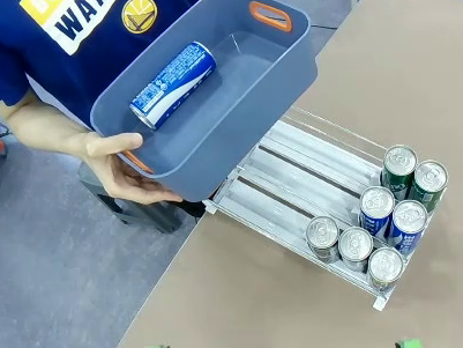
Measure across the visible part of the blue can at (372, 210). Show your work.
True size ≈ 4.6 cm
Endpoints: (360, 207), (390, 215)
Size in the image = √((390 − 360)² + (215 − 207)²) = 31 px
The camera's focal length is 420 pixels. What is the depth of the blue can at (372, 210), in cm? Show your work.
Depth = focal length × true size ÷ size in the image = 420 × 4.6 ÷ 31 = 62.3 cm
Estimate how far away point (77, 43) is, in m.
0.537
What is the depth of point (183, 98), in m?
0.580
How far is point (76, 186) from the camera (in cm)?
191.8
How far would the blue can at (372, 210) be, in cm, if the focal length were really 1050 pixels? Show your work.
Depth = focal length × true size ÷ size in the image = 1050 × 4.6 ÷ 31 = 155.8 cm
